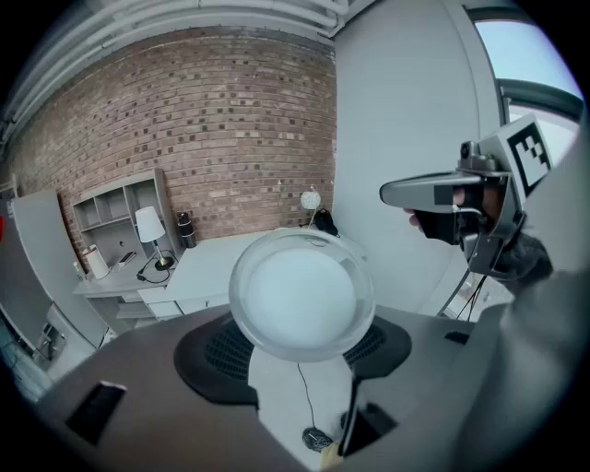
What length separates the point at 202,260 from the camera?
74.9 centimetres

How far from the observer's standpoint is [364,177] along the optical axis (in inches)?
35.24

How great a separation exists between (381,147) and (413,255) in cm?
68.7

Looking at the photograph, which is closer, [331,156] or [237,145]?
[237,145]

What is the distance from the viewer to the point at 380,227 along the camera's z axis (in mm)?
828

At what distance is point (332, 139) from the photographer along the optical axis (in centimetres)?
106.2

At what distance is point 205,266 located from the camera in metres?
0.699

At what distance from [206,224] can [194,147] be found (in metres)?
0.555

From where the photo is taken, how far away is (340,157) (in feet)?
3.586

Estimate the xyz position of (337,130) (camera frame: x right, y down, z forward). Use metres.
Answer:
(0.387, -0.917, 1.040)

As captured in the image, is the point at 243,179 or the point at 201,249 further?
the point at 243,179

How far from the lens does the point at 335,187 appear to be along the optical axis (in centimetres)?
123.7

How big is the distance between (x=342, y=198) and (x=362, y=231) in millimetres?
355

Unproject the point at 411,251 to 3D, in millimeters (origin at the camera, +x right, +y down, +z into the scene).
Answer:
(650, 98, 635)

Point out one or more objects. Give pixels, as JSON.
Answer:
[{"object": "round cup", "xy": [302, 293]}]

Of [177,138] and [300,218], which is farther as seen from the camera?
[300,218]

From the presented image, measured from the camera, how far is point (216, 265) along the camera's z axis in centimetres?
72.1

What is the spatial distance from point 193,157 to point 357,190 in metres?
1.200
